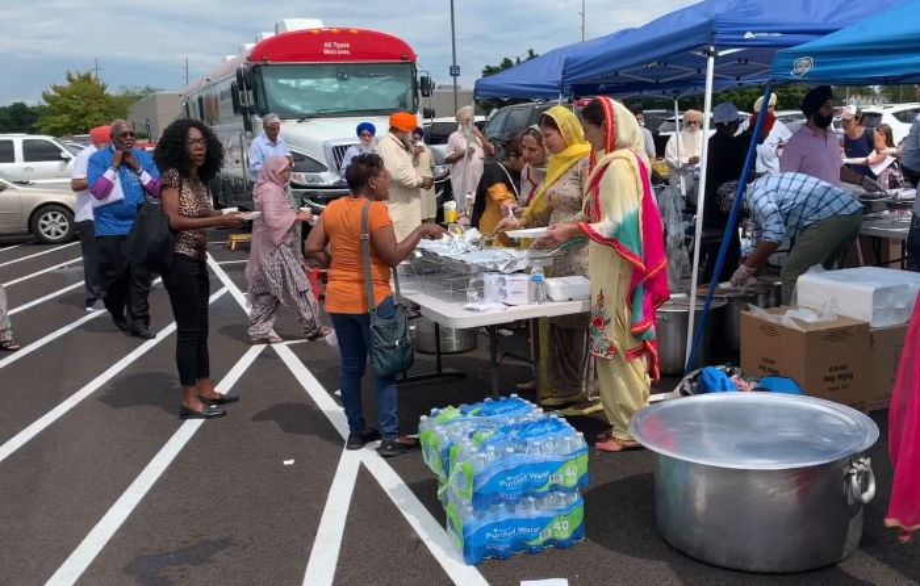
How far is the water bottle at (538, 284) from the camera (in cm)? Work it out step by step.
Opposite edges: (537, 265), (540, 303)
True span: about 20.6 cm
Apparent span = sqrt((540 - 537)^2 + (303 - 265)^2) = 38 px
Focal length: about 850 px
Distance = focal length * true span / apparent span = 850 * 20.6 / 38 = 460.8 cm
